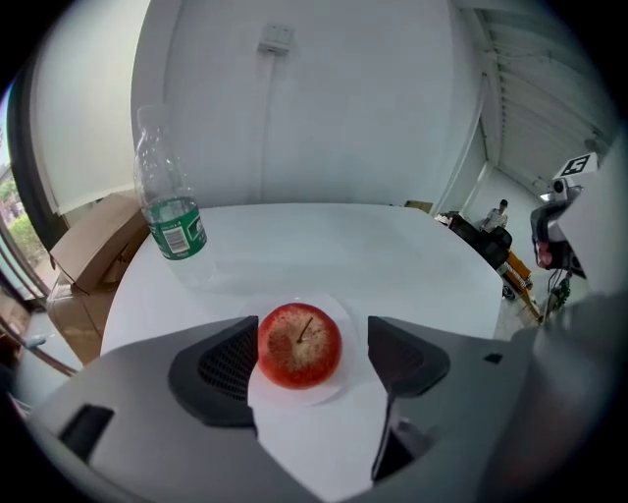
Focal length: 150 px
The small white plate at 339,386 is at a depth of 13.2 centimeters.
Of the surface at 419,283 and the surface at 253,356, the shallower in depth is the surface at 253,356.
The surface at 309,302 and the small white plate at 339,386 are 11.7 centimeters apart.
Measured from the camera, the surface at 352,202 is 70.0 centimeters away.
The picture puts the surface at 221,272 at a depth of 22.1 centimeters.
